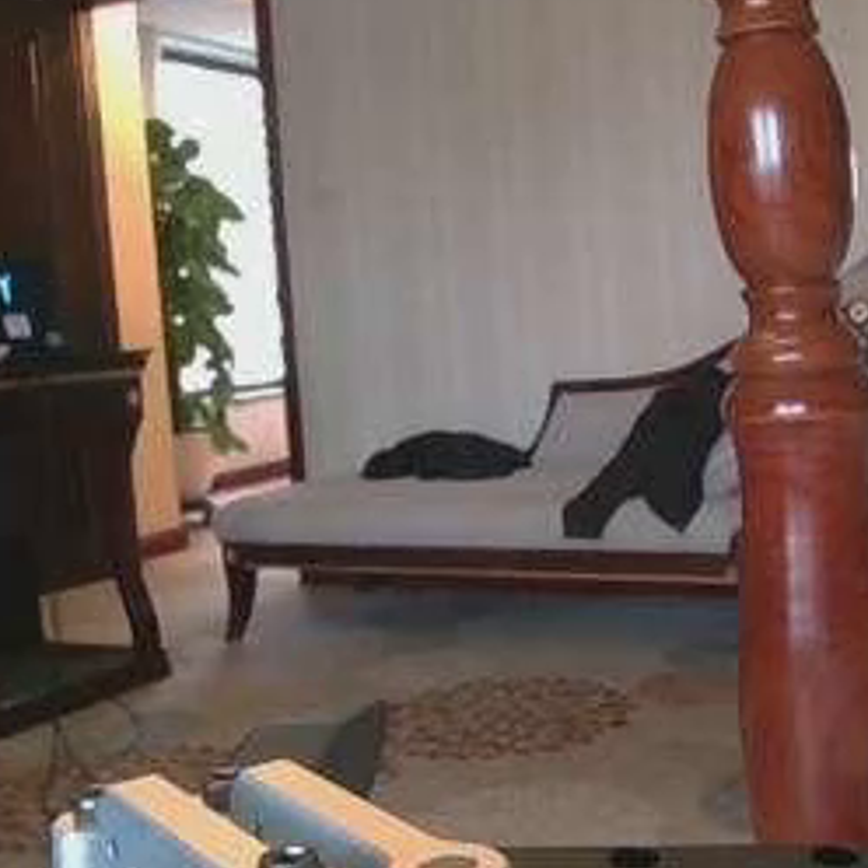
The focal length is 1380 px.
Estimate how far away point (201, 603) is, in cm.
429.2
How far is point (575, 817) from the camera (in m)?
2.37
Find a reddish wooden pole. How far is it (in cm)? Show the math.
Position in the image: (824, 680)
Opposite edges: (716, 203), (848, 192)
Apparent size = √((848 − 716)² + (203 − 192)²) = 132 px
True size ≈ 7.0 cm
Depth = focal length × true size ÷ apparent size = 1380 × 7.0 ÷ 132 = 73.2 cm
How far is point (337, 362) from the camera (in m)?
4.48
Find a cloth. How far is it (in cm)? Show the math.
Position in the image: (428, 453)
Opposite edges: (372, 455), (526, 455)
Apparent size = 526 − 372 = 154 px
True size ≈ 47.8 cm
Depth = focal length × true size ÷ apparent size = 1380 × 47.8 ÷ 154 = 428.3 cm
